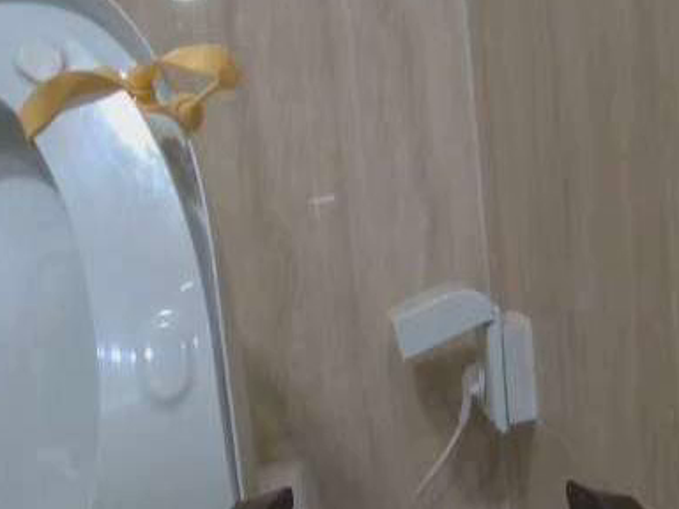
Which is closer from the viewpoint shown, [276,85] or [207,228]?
[207,228]

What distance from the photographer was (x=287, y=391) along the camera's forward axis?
2.621 feet

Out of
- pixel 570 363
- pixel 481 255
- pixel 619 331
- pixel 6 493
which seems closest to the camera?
pixel 619 331

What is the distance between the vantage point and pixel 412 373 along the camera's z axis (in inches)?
31.10

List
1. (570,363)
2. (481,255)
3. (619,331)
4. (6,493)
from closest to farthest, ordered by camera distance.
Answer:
(619,331), (6,493), (570,363), (481,255)

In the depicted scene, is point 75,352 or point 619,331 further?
point 75,352

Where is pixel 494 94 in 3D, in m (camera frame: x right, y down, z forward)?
(0.192, -0.147, 0.704)

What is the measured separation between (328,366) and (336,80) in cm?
29.2

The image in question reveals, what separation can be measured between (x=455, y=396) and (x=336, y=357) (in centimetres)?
17.0

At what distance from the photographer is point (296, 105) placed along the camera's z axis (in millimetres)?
800

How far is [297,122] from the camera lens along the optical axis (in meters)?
0.800

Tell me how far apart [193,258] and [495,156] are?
1.384 feet

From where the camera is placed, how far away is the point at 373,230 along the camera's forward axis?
31.41 inches

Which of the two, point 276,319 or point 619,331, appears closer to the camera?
point 619,331

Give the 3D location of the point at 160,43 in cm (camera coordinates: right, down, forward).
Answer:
(-22.6, -20.2, 79.6)

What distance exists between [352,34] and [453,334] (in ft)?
1.144

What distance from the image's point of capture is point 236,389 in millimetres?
415

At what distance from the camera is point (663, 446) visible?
372 mm

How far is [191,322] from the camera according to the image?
417mm

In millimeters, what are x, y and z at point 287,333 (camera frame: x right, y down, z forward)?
(-68, 82, 801)

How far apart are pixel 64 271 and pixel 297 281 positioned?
13.85 inches

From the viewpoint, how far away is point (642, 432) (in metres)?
0.401

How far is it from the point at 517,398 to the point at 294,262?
0.334m
